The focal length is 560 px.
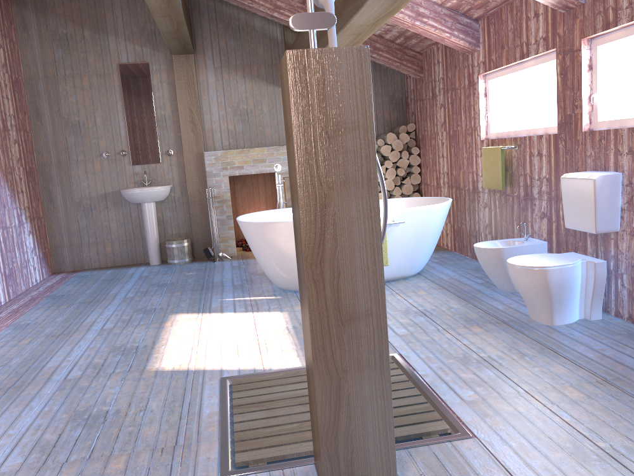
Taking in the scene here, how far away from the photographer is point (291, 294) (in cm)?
481

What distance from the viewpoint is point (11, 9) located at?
639 cm

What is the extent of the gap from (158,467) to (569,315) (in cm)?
257

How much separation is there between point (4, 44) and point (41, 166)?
4.56 feet

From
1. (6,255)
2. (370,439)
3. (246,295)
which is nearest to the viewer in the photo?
(370,439)

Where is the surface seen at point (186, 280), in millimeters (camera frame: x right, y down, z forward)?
(-1342, 431, 5784)

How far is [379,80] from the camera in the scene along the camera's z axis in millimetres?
7219

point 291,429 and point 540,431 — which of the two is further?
point 291,429

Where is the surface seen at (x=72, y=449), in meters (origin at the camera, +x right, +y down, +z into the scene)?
(-1.05, 0.91, 2.42)

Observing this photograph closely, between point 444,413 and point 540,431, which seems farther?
point 444,413

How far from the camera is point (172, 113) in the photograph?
686cm

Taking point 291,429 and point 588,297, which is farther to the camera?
point 588,297

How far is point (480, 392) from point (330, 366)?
1.13 metres

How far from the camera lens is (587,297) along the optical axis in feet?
11.6

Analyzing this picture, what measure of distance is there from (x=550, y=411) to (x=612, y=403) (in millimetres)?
284

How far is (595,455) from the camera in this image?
2.06m

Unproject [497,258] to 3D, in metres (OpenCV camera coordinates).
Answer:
(1.34, 0.15, 4.20)

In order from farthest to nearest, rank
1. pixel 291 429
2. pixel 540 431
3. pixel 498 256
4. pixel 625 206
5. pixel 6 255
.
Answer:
pixel 6 255
pixel 498 256
pixel 625 206
pixel 291 429
pixel 540 431

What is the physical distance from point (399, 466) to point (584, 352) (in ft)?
4.85

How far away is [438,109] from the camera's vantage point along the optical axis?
620cm

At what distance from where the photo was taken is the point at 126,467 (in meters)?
2.24

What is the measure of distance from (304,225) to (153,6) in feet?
11.9

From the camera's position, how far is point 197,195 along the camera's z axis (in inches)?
274
